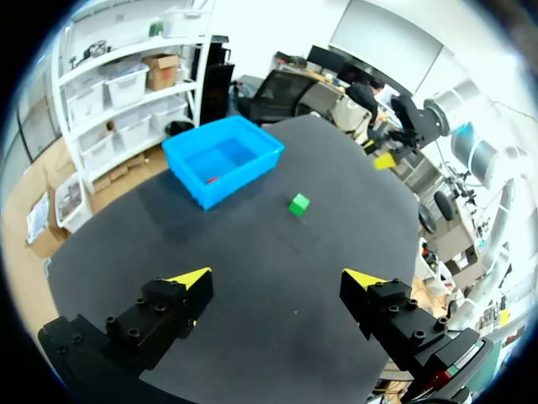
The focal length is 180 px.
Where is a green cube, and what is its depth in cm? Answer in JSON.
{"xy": [298, 204], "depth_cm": 36.7}
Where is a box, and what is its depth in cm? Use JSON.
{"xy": [245, 178], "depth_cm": 36.7}
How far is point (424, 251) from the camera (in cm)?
130.3
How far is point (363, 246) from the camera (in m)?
0.39
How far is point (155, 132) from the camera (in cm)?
113.9
